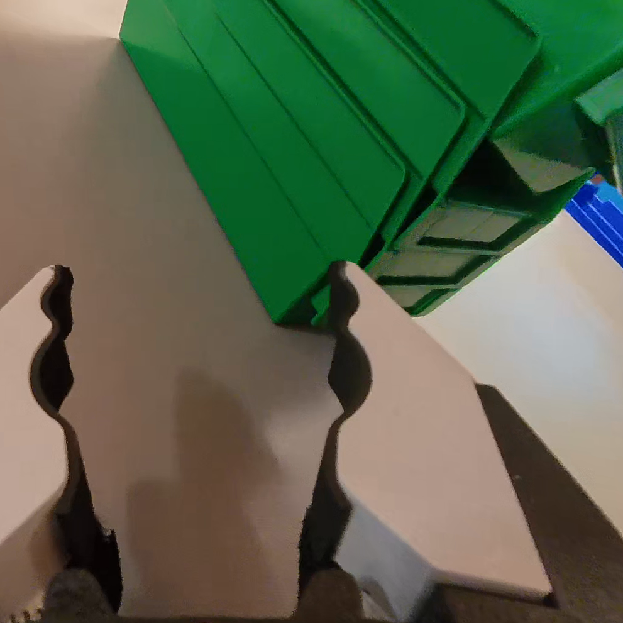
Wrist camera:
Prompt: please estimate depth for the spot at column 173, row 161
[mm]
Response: 299 mm

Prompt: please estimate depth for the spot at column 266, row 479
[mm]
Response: 199 mm

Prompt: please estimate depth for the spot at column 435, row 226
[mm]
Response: 219 mm

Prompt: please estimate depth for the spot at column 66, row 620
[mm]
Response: 49 mm

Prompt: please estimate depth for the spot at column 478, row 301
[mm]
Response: 428 mm

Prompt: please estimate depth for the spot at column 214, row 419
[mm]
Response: 201 mm

